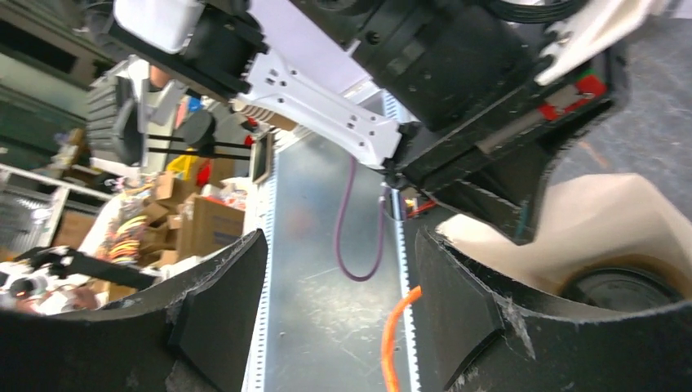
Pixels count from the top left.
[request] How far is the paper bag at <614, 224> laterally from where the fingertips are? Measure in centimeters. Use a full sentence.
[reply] The off-center distance of the paper bag at <614, 224> from the gripper centerline is 17.6 cm right.
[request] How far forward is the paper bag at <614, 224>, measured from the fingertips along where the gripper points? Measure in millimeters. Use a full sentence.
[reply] Projected onto the approach axis, the distance from the fingertips to the paper bag at <614, 224> comes to 47 mm.
